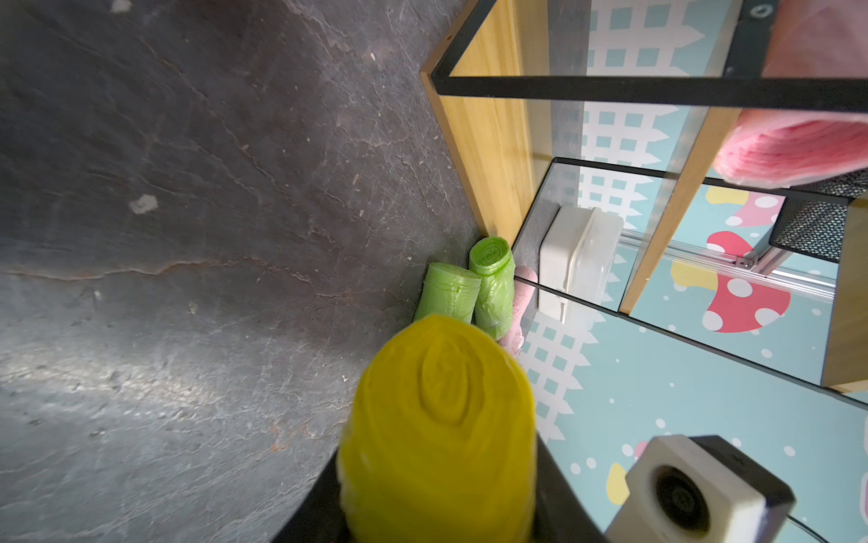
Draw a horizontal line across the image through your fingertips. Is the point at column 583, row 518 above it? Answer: No.
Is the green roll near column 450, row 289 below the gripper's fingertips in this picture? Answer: No.
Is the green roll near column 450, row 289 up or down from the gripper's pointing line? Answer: Go down.
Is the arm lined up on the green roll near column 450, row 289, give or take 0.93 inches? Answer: No.
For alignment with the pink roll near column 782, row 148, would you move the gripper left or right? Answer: Right, that's it.
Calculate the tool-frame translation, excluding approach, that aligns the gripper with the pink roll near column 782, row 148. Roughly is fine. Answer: It's 17 centimeters to the right and 7 centimeters up.
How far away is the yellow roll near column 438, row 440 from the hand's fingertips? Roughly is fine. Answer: It's 4 centimeters.
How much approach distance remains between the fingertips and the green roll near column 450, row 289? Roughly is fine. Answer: Roughly 17 centimeters ahead of the tips.
